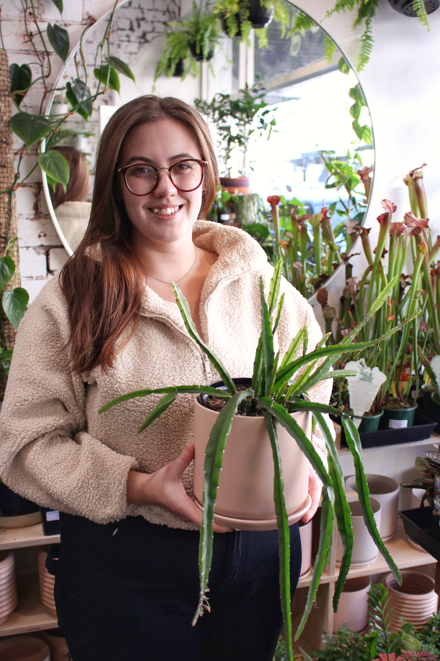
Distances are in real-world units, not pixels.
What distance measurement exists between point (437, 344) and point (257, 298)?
94cm

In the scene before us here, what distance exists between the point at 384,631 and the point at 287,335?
794 mm

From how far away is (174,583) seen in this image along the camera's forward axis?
2.88 ft

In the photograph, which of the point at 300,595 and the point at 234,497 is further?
the point at 300,595

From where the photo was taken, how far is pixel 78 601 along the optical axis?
900 millimetres

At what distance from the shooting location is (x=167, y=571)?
0.87 m

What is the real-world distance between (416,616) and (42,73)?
2.08 metres

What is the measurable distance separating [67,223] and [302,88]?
955 mm

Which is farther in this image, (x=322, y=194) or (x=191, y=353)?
(x=322, y=194)

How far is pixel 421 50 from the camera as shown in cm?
179

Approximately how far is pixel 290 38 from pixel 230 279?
1.20 meters

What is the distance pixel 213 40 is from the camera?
167 cm

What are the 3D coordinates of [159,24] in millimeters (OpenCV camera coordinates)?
(-197, -989, 1613)

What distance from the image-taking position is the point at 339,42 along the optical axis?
1.74 m

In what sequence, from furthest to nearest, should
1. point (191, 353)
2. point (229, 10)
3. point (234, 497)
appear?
point (229, 10) → point (191, 353) → point (234, 497)

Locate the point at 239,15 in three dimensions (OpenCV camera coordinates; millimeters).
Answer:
(65, -1054, 1670)

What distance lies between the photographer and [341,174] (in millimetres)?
1845

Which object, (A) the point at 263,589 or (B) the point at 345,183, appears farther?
(B) the point at 345,183

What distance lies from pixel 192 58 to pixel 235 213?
0.52 m

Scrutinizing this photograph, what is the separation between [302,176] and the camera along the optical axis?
1833 millimetres

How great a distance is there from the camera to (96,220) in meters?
0.98

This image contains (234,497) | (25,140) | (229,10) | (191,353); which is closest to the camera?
(234,497)

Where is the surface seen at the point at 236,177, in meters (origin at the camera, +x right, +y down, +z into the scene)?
(0.06, -0.53, 1.74)
